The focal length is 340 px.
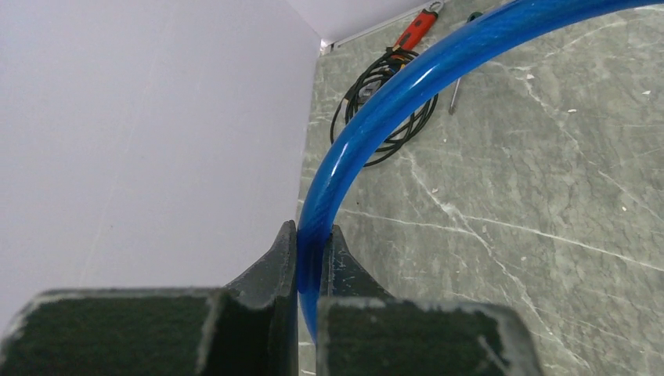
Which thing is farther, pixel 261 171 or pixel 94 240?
pixel 261 171

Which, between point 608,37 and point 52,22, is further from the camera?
point 608,37

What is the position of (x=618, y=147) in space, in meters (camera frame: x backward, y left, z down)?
(-0.365, -0.314, -0.046)

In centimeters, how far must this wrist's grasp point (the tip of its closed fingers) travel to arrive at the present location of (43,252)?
33.4

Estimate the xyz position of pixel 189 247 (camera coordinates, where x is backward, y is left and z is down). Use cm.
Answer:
(-45.2, 18.9, 7.7)

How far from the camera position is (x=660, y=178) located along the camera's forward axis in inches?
13.27

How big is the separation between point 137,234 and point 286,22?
48.9cm

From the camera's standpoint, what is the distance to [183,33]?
48.4 centimetres

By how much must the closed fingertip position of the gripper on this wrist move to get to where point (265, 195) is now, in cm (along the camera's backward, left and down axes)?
(-42.1, 10.5, -0.9)

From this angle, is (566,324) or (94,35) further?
(94,35)

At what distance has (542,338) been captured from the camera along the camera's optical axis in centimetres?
35.0

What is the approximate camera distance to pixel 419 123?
1.686 ft

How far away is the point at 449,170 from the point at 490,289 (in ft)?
0.541

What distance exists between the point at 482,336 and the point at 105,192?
0.441 m

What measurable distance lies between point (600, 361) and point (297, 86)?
60.3 centimetres

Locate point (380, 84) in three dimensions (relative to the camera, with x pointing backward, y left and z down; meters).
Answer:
(-0.575, -0.083, -0.179)

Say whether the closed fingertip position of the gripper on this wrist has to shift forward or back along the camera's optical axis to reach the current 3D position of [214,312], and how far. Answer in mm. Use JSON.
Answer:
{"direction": "back", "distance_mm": 116}

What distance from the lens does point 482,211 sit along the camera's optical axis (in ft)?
1.402

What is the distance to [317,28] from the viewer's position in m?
0.732

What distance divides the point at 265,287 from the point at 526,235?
0.395 m

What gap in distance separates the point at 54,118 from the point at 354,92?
16.47 inches

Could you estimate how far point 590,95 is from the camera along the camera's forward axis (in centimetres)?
39.8

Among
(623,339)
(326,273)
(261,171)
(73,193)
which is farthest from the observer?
(261,171)

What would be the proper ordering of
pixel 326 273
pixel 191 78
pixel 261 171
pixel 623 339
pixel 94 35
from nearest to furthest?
pixel 326 273 < pixel 623 339 < pixel 94 35 < pixel 191 78 < pixel 261 171

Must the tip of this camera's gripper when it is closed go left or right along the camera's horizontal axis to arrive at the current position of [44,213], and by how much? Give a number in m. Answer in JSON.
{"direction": "left", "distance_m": 0.281}

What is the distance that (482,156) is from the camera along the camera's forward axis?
1.478ft

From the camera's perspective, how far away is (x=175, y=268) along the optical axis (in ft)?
1.421
